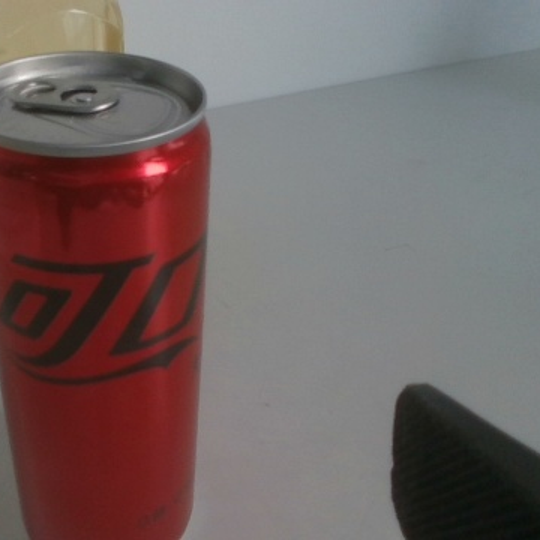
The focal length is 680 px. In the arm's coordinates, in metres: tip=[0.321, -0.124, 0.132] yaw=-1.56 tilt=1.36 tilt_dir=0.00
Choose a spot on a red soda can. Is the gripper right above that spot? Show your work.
Red soda can: pixel (84, 134)
Where the gripper would land: below the picture
Error right in the picture ~ -0.023 m
Error up in the picture ~ 0.040 m
Picture right, in the arm's axes = (cos(yaw), sin(yaw)) = (cos(-1.56), sin(-1.56)) = (0.011, -1.000)
Picture up, in the arm's axes = (-sin(yaw), cos(yaw)) = (1.000, 0.011)
Move = error right * picture right + error up * picture up = -0.023 * (0.011, -1.000) + 0.040 * (1.000, 0.011) = (0.040, 0.023) m
New position = tip + move = (0.321, -0.124) + (0.040, 0.023) = (0.361, -0.101) m
Length of the move = sqrt(0.040**2 + 0.023**2) = 0.046 m
Lined up (within 0.02 m)? 0.046 >= 0.02, so no
